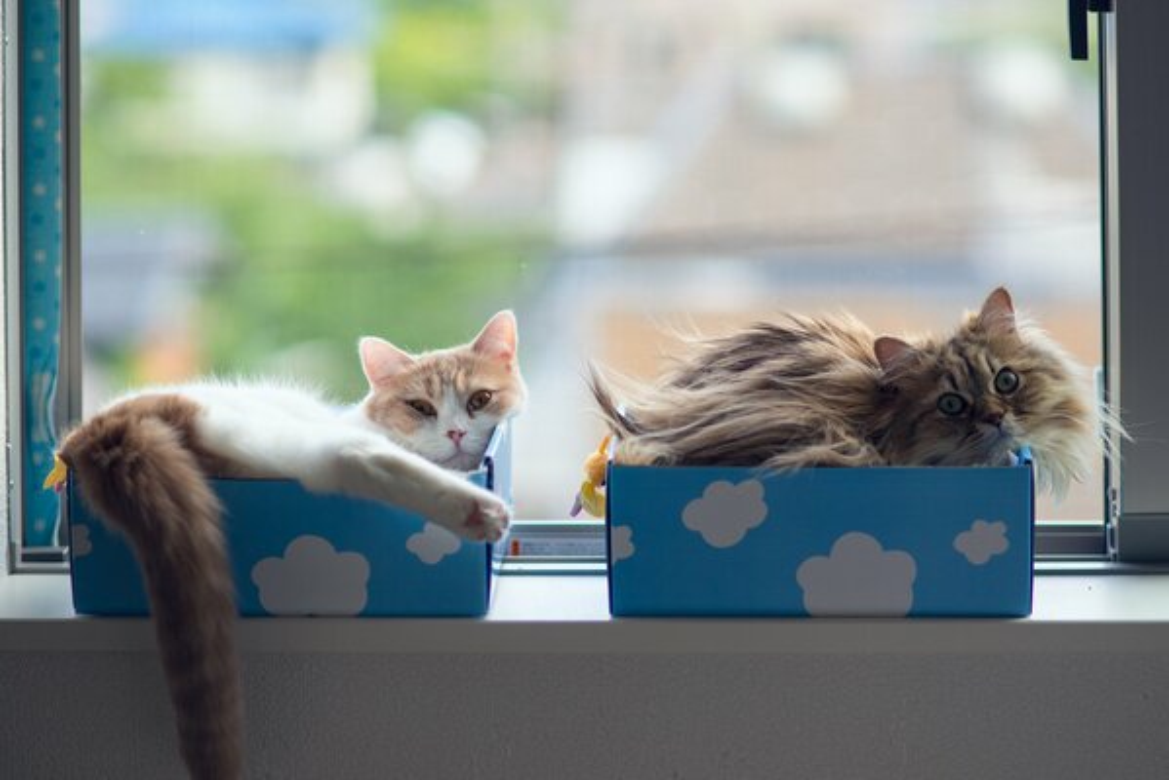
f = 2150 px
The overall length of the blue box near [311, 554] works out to 0.36 meters.
